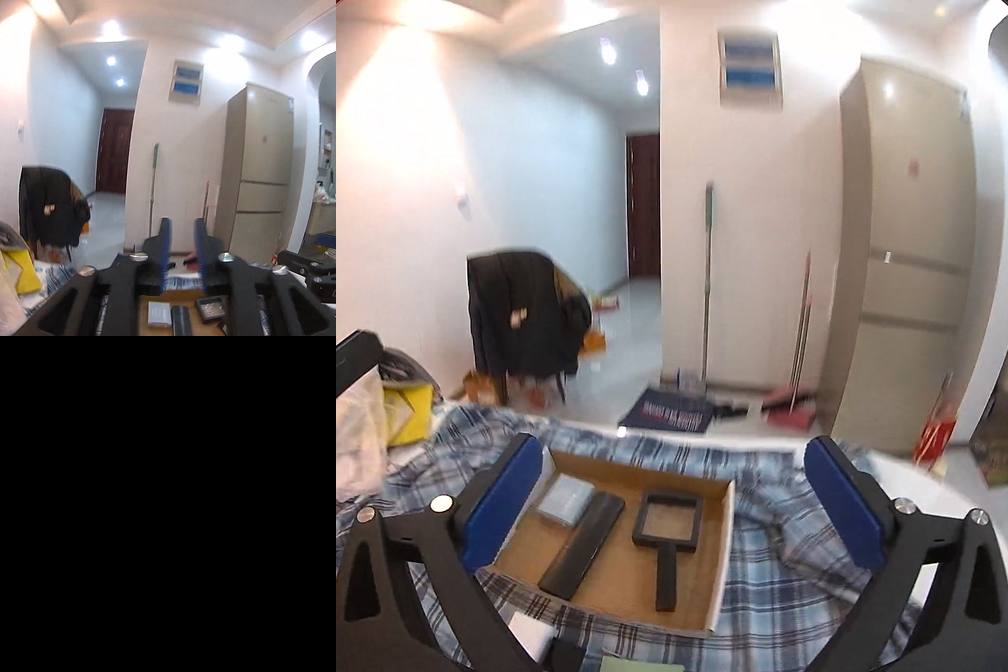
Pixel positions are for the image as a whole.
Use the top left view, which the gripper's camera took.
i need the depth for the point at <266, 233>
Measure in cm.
131.3 centimeters
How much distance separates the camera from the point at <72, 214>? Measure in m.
1.235 meters
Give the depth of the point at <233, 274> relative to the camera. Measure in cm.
6.1 centimeters
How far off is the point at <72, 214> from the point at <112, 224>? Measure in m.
1.385 meters
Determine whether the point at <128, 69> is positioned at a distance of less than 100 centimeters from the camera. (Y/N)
N
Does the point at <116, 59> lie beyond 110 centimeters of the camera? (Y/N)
Y
